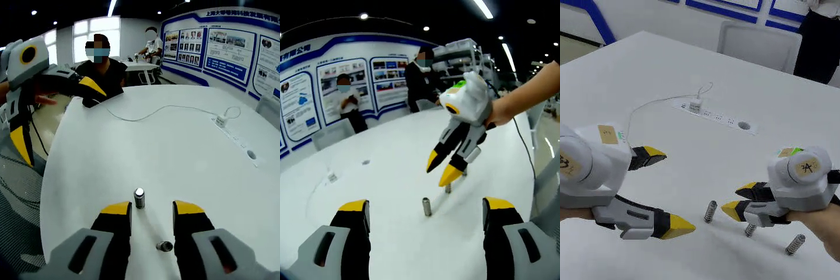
**Is the distance from the camera to the pin at [138, 197] greater than the distance to pixel [242, 87]? Return JSON.**
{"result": false}

**Depth-wise, pixel [181, 133] or pixel [244, 205]: which comes first? Return JSON.**
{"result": "pixel [244, 205]"}

**Along the viewing direction, how far away is pixel [74, 156]? (Unit: cm) Roughly is fine. Return JSON.**
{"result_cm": 29}

**Estimate depth: pixel [59, 132]. (Unit: cm) Roughly is fine. Return JSON.**
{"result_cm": 37}

**Tell me the distance between pixel [244, 205] and the pin at [138, 197]. (Unit: cm) Roughly is fine. Return JSON.**
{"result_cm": 23}

**How far is it from pixel [148, 74] over to pixel [242, 87]? (Unit: cm) Roughly is fine. Return JSON.**
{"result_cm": 172}

